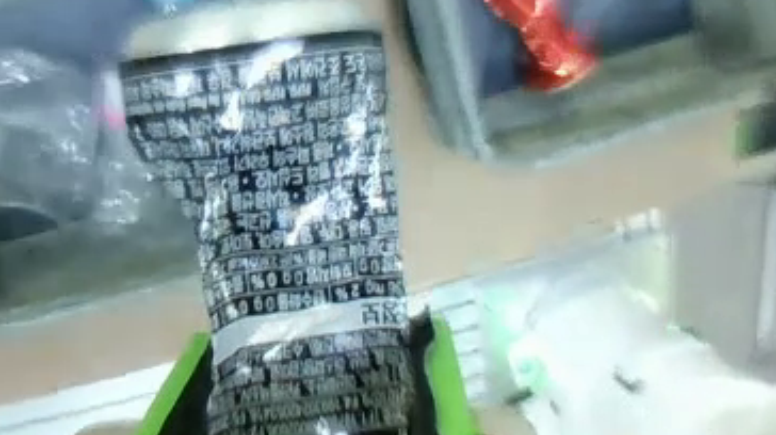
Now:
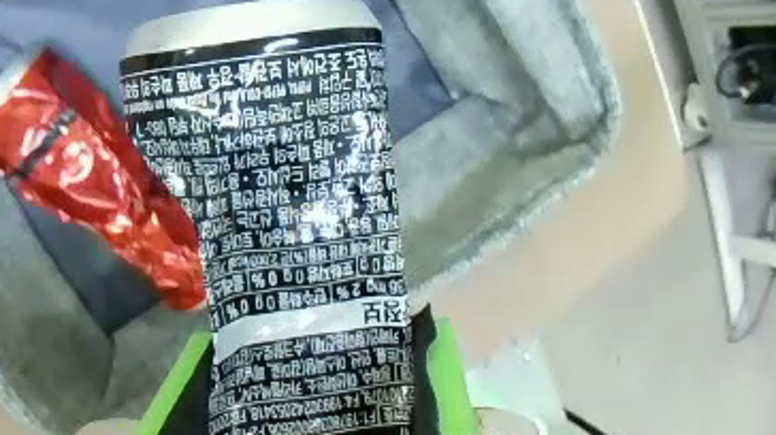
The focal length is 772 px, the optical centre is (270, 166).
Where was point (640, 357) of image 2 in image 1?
hidden
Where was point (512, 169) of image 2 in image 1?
[723, 74]
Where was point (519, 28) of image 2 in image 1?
out of view
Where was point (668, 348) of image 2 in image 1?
hidden
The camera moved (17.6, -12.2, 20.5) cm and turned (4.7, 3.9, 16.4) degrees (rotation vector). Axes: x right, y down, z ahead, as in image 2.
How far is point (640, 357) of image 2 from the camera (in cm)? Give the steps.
Same point in image 1: hidden, so can't triangulate
Estimated depth ~ 165.3 cm
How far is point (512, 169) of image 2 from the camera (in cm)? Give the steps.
Same point in image 1: (723, 74)
Lens distortion: too large to triangulate
Estimated depth ~ 36.1 cm
